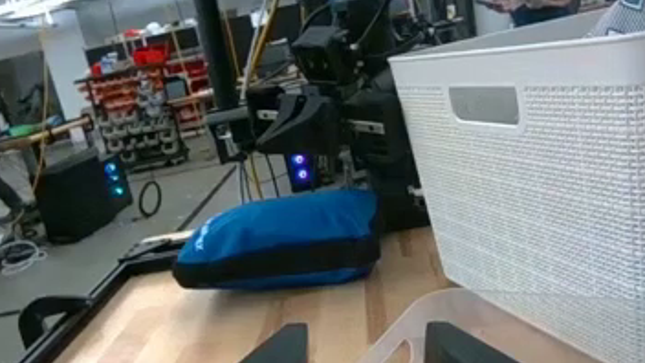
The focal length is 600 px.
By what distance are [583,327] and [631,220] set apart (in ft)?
0.30

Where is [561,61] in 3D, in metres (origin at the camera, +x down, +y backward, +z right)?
(-0.065, -0.334, 0.131)

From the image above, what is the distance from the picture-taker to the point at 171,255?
802 mm

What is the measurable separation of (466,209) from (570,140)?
13.4 centimetres

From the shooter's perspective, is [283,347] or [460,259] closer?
[283,347]

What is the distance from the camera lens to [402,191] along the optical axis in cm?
76.8

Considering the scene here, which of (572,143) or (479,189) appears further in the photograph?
(479,189)

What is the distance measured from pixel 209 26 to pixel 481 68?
2.993 ft

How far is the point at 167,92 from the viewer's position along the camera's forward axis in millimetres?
5646

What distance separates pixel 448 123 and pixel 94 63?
226.94 inches

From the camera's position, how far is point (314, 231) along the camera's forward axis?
62.8 centimetres

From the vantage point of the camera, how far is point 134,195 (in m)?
5.47

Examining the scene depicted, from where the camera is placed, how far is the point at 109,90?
18.291 feet

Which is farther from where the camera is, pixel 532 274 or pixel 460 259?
pixel 460 259

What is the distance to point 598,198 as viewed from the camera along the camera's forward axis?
13.66 inches

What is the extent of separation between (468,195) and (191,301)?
1.177 feet

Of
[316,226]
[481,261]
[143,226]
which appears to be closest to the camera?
[481,261]

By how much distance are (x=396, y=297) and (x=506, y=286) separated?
142 mm

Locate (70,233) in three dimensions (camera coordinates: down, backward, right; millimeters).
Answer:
(411, -4573, -1965)

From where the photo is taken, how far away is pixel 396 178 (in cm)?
76.9

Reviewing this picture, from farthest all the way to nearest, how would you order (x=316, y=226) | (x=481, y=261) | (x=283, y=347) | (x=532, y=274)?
(x=316, y=226) → (x=481, y=261) → (x=532, y=274) → (x=283, y=347)

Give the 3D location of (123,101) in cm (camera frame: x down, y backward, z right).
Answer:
(-73.3, -561.3, -185.9)

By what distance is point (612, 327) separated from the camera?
0.37m
